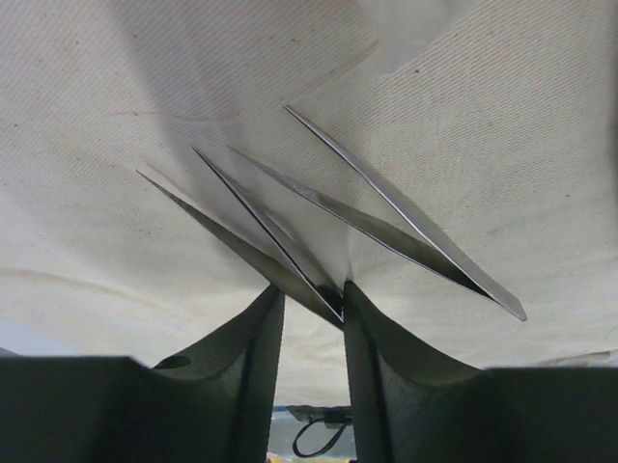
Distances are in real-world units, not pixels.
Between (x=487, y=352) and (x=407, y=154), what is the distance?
0.504ft

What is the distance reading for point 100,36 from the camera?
6.5 centimetres

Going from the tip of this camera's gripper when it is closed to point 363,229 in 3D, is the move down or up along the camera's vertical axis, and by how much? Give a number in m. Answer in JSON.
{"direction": "up", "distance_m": 0.022}

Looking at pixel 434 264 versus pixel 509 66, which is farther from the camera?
pixel 434 264

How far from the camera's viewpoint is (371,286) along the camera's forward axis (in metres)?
0.139

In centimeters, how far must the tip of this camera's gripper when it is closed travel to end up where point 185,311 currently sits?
5.9

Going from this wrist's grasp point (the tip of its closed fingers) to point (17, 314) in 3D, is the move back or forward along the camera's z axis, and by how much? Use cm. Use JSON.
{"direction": "forward", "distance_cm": 2.7}

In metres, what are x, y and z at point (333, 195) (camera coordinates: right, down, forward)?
(0.005, -0.010, 0.098)

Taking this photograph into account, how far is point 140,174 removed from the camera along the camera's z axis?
9.4cm

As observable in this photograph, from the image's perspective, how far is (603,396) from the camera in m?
0.031

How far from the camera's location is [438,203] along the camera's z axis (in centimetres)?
9.9

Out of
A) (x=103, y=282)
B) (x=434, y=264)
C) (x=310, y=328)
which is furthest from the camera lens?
(x=310, y=328)

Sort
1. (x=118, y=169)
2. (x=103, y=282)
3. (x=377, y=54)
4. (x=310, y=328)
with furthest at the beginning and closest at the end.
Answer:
(x=310, y=328)
(x=103, y=282)
(x=118, y=169)
(x=377, y=54)

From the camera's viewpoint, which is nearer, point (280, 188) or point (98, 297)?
point (280, 188)

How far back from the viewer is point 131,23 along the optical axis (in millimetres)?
63

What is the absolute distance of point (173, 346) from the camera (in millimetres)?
206

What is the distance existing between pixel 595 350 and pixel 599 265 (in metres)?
0.095

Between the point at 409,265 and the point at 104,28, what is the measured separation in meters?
0.103

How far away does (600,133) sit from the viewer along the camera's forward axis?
79 millimetres

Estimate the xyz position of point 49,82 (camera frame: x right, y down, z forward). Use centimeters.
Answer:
(-5.2, -3.0, 7.3)

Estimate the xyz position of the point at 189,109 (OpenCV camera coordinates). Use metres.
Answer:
(-0.026, -0.026, 0.077)

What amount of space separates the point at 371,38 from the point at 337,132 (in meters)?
0.021

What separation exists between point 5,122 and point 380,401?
97 mm

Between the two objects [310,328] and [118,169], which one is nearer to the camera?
[118,169]

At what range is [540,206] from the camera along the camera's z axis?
0.325 ft

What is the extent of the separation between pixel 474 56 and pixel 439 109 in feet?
0.038

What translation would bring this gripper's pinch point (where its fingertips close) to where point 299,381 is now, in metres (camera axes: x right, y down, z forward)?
(-0.010, 0.081, 0.109)
